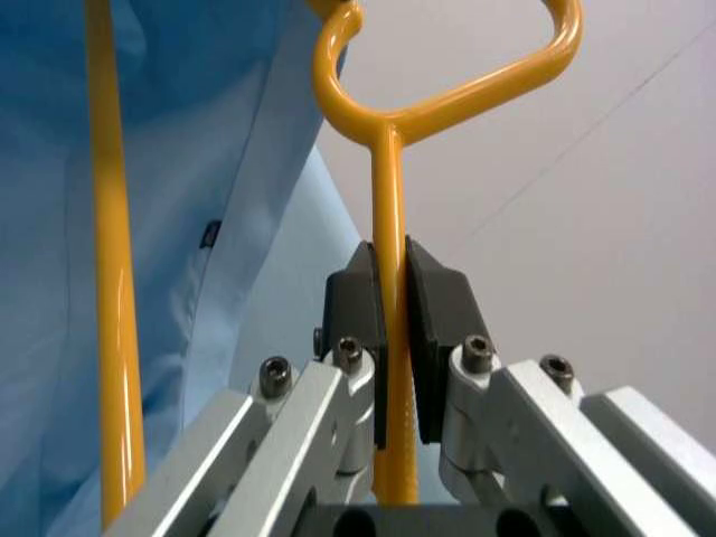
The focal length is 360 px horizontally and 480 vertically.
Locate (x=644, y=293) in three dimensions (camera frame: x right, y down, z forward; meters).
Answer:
(0.434, 0.025, 0.534)

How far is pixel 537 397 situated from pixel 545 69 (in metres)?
0.121

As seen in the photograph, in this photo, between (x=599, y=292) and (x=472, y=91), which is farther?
(x=599, y=292)

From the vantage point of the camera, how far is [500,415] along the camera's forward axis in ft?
0.243

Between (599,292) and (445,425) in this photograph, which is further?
(599,292)

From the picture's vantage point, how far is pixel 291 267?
1.825ft

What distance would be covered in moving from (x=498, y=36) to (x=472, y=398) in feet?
2.524

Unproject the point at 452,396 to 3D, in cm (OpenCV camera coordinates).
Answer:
(2.4, 2.3, 8.7)

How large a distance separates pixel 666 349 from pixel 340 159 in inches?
22.93

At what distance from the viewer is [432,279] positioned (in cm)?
11.0

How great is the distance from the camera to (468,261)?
619 mm

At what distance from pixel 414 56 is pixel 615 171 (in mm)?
405

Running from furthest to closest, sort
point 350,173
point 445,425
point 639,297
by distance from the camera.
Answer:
point 350,173 → point 639,297 → point 445,425

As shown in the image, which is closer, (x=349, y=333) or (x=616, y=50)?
(x=349, y=333)

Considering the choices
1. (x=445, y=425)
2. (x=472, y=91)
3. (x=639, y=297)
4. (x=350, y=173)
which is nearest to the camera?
(x=445, y=425)

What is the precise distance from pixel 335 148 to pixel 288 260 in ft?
0.867

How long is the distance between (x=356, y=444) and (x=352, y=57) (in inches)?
31.51

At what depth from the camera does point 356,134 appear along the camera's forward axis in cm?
14.1

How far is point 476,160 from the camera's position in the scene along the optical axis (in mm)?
658

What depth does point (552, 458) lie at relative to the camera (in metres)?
0.061

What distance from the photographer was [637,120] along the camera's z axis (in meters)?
0.595

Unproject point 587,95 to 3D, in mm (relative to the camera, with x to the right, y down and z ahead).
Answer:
(410, -231, 629)

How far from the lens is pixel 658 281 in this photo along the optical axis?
0.532 m
